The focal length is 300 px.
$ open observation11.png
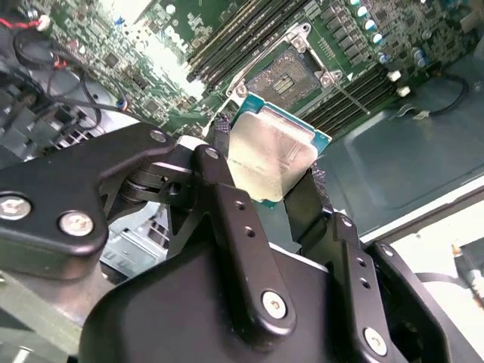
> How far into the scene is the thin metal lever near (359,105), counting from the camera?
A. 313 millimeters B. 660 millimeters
A.
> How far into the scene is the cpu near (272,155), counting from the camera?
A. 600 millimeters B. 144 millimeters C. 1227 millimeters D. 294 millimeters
B.
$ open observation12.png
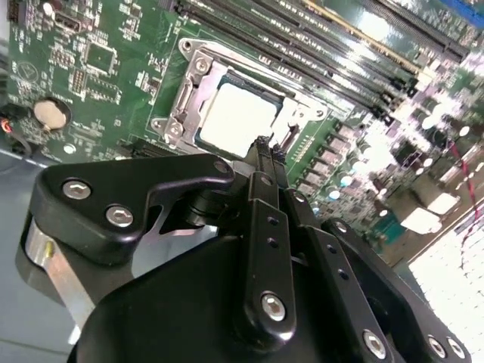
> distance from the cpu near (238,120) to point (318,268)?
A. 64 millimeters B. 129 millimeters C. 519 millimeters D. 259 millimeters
B.
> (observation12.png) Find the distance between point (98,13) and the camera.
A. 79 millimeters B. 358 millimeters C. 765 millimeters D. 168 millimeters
D.
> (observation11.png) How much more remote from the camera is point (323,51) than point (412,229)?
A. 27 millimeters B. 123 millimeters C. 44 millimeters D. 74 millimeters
D.
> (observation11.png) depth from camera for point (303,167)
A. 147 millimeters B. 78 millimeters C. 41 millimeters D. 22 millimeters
A.
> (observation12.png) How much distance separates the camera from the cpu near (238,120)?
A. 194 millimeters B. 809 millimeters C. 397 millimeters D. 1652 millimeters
A.
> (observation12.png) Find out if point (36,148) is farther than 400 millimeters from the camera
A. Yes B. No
B.
